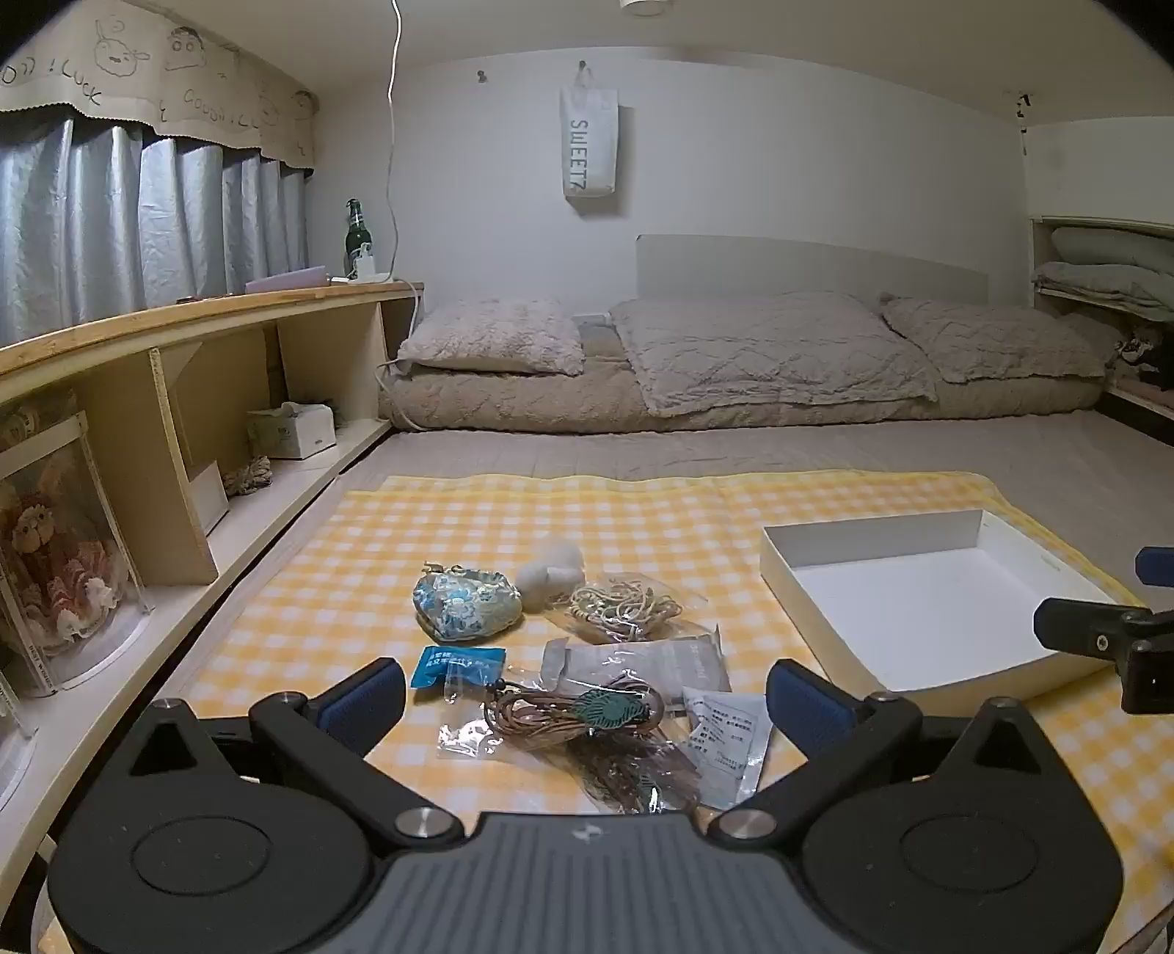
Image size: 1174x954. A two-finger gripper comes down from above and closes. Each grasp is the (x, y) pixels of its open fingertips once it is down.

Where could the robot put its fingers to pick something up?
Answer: [[572, 680], [599, 777]]

